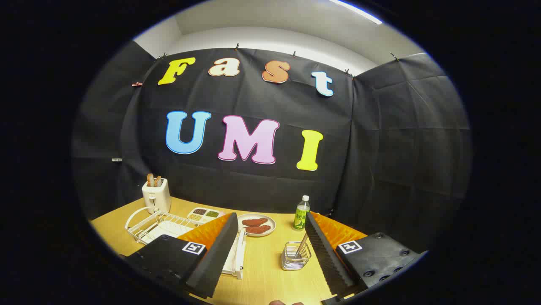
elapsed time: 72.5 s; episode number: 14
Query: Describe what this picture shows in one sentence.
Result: A fisheye view shows a two-jawed gripper over a wooden table with a bottle, a plate of food, a white rack and other items, in front of a black curtain with colourful letters spelling "Fast UMI".
Query: I want the one farther from the camera, the point at (332, 121) or the green bottle @ (301, 212).
Result: The point at (332, 121)
Query: Say the depth of the point at (255, 120). In mm, please.
Result: 821 millimeters
Query: Between the green bottle @ (301, 212) and the point at (187, 200), what's the distance, in mm?
Result: 700 millimeters
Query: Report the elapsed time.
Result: 72.5 s
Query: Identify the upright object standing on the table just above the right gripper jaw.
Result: It is a green bottle with a white cap.
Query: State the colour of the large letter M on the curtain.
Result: Pinkish purple
Query: I need to know: is the point at (187, 200) over 2000 millimeters from the camera? True or false?
Result: False
